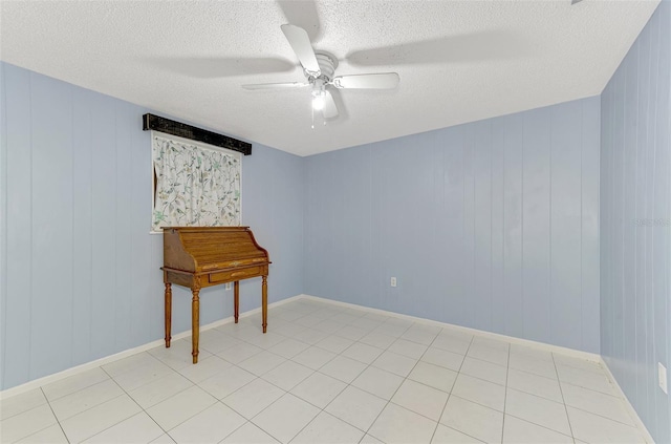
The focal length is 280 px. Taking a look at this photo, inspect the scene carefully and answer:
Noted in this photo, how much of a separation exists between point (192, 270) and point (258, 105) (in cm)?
153

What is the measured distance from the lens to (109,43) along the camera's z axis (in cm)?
163

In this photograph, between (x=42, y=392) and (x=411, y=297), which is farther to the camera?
(x=411, y=297)

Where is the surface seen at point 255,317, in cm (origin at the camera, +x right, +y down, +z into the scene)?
(-98, 117, 340)

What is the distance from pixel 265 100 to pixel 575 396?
314 cm

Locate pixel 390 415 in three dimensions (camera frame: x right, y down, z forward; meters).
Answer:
(0.33, 1.16, 1.67)

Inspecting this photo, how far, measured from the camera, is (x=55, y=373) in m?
2.01

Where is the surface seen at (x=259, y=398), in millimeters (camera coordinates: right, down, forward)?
(-503, 1166, 1837)

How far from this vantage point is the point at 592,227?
231 centimetres

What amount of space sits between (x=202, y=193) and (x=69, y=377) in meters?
1.79

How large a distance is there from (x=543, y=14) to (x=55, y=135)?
3185 millimetres

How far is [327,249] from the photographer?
13.1 ft

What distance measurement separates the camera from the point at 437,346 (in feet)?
8.48

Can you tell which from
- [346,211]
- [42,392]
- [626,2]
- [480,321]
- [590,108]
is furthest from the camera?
[346,211]

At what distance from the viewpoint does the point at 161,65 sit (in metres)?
1.86

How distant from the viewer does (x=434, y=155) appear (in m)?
3.10

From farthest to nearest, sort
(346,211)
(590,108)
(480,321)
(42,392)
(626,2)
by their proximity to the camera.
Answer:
(346,211), (480,321), (590,108), (42,392), (626,2)

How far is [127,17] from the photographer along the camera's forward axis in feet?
4.67

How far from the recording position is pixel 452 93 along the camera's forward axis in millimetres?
2246

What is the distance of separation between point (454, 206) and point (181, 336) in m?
3.11

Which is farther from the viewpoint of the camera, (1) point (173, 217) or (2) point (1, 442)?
(1) point (173, 217)

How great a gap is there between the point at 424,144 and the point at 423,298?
5.79 ft
